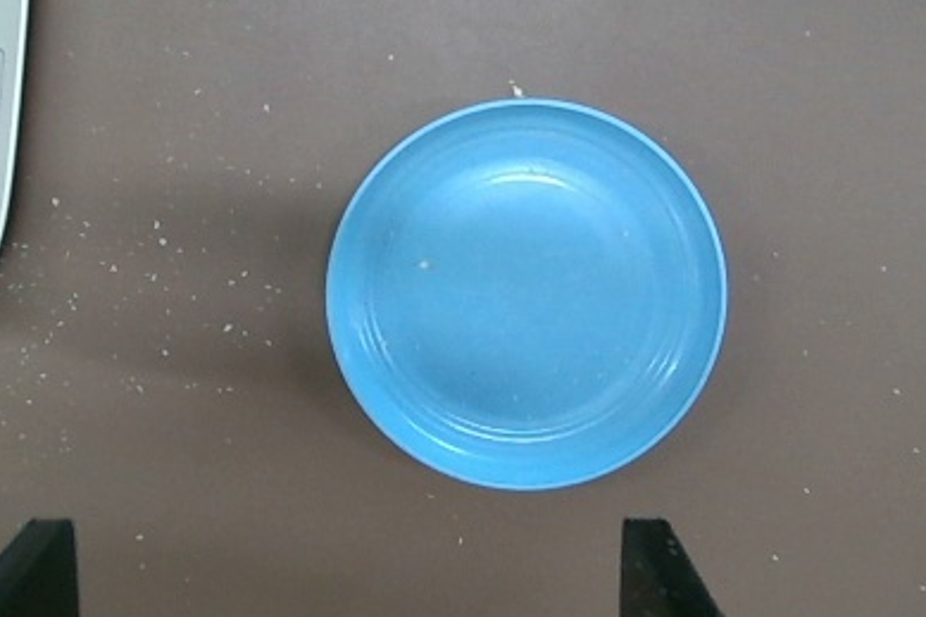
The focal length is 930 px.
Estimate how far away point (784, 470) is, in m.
0.496
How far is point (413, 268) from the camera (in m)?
0.476
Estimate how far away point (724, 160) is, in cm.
47.7
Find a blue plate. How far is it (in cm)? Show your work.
Location: (527, 263)
Edge pixels: (327, 295), (724, 295)
Size in pixels = 724 − 327 = 397 px
Actual size ≈ 19.9 cm
Depth = focal length × actual size ÷ size in pixels = 930 × 19.9 ÷ 397 = 46.6 cm
